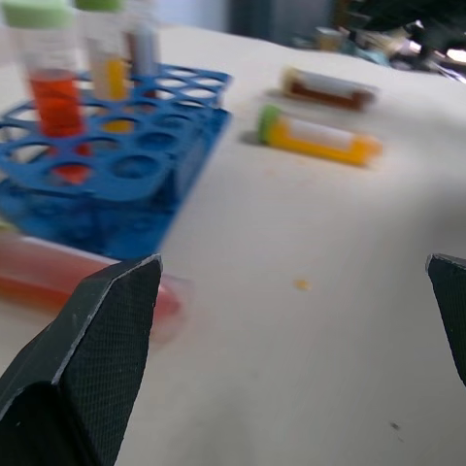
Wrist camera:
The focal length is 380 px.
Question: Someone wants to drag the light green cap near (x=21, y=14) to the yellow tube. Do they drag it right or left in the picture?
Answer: right

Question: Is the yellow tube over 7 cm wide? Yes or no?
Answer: No.

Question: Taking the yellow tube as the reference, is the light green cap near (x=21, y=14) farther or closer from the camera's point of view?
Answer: closer

